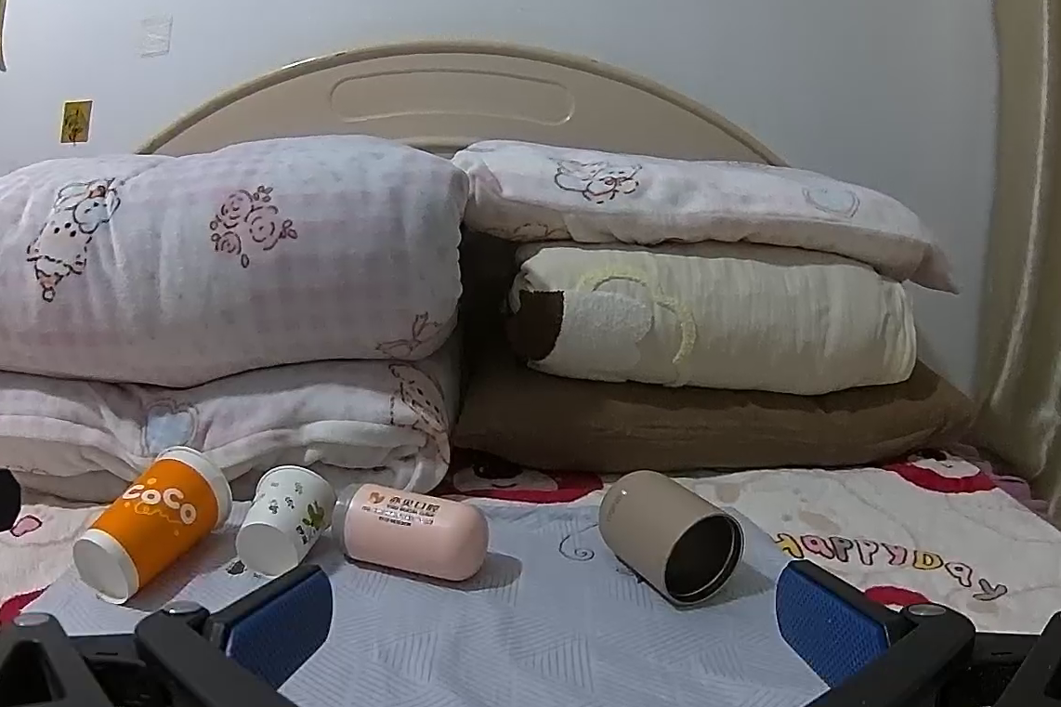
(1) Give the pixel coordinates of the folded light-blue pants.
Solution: no folded light-blue pants in this image
